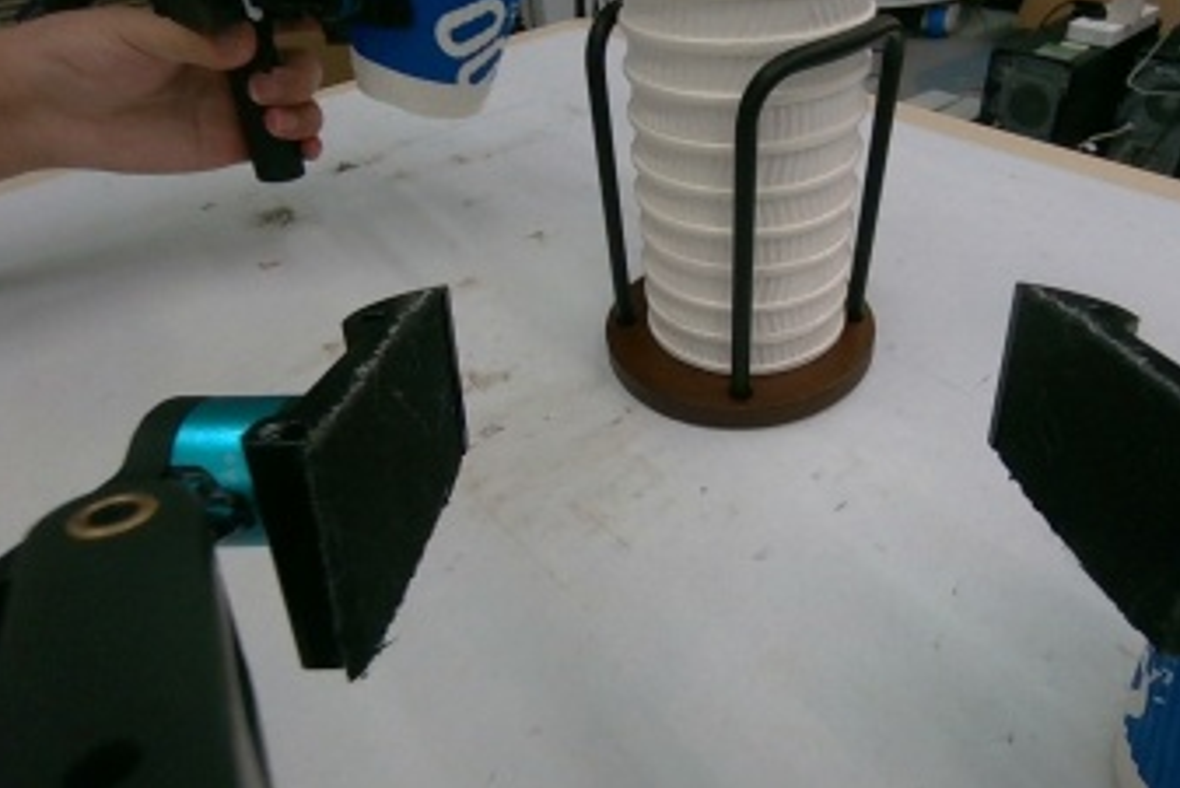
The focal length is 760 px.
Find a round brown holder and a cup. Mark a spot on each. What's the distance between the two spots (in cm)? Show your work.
Round brown holder: pixel (698, 397), depth ≈ 27.1 cm
Cup: pixel (425, 64), depth ≈ 31.4 cm
Difference across the image ≈ 17.6 cm
Depth difference = 31.4 - 27.1 = 4.3 cm
Distance = √(difference across the image² + depth difference²) = √(17.6² + 4.3²) = 18.1 cm
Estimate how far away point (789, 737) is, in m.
0.19
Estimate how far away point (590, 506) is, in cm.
24.8
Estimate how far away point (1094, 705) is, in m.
0.19
